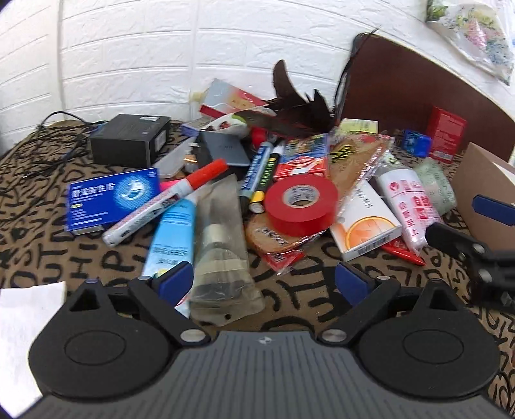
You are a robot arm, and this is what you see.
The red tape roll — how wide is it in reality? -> 2.7 inches
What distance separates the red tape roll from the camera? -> 9.3 inches
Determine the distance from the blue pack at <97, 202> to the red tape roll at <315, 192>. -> 8.9 inches
